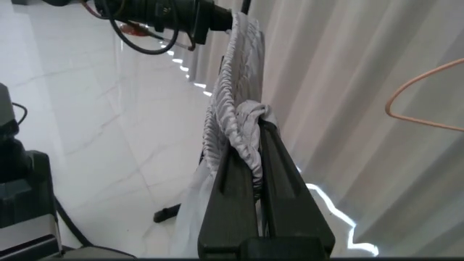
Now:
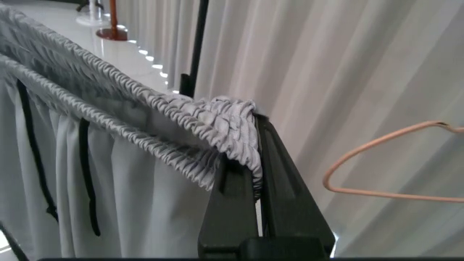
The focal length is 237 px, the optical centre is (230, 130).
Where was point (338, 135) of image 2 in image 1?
[360, 124]
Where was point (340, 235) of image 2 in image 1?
[357, 222]
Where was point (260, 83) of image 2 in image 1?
[283, 75]
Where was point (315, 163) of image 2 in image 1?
[335, 151]
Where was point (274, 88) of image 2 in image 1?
[296, 80]
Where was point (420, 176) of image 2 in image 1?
[442, 160]
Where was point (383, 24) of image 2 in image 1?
[409, 15]
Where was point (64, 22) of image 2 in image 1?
[88, 19]
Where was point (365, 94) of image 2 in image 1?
[388, 83]
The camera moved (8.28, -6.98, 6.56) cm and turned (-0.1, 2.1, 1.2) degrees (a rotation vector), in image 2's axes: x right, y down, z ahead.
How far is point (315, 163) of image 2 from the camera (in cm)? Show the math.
Same point in image 1: (335, 151)
Lens distortion: small
Without the rotation = (335, 151) rotated by (0.1, -2.1, -1.2) degrees = (325, 148)
Shift in y = 148 - 163 = -15 px
Pixels from centre = 148 - 130 = 18 px
Depth = (focal length × move down - pixels from centre × move ahead) / shift = (237 × (-6.98) - 18 × 6.56) / (-15) = (-1654.26 - 118.08) / (-15) = -1772.34 / (-15) = 118.2 cm
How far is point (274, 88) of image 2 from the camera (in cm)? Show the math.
Same point in image 1: (296, 80)
Lens distortion: small
Without the rotation = (296, 80) rotated by (0.1, -2.1, -1.2) degrees = (286, 79)
Shift in x = 286 - 274 = 12 px
Pixels from centre = 286 - 230 = 56 px
Depth = (focal length × move right - pixels from centre × move ahead) / shift = (237 × 8.28 - 56 × 6.56) / 12 = (1962.36 - 367.36) / 12 = 1595 / 12 = 132.9 cm
